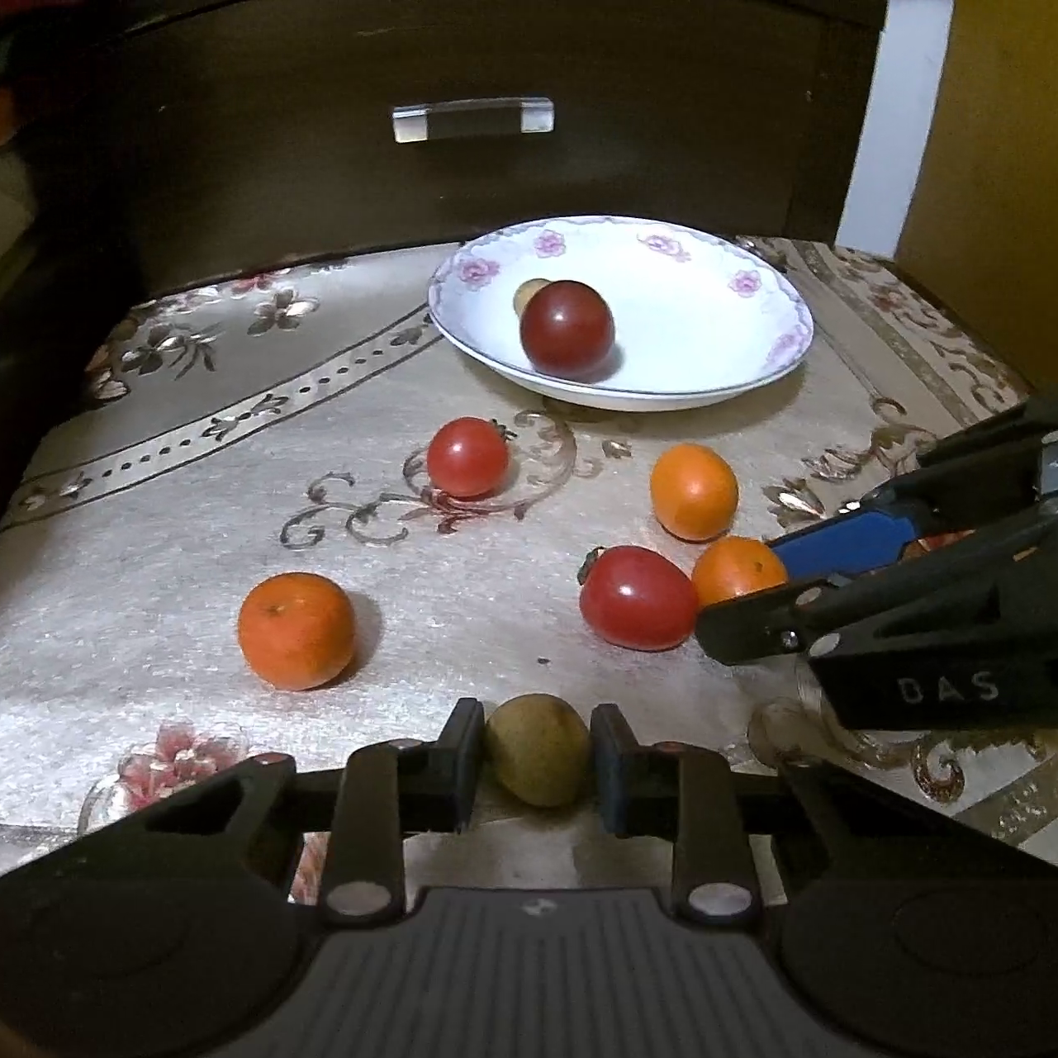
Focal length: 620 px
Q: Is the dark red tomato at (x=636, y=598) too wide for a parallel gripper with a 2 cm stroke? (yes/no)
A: yes
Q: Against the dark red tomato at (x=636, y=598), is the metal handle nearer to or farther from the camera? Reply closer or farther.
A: farther
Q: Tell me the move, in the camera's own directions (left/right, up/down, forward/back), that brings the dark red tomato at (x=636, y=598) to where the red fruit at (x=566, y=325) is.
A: left: 1.5 cm / up: 10.4 cm / forward: 6.1 cm
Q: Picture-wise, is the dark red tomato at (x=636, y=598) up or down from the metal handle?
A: down
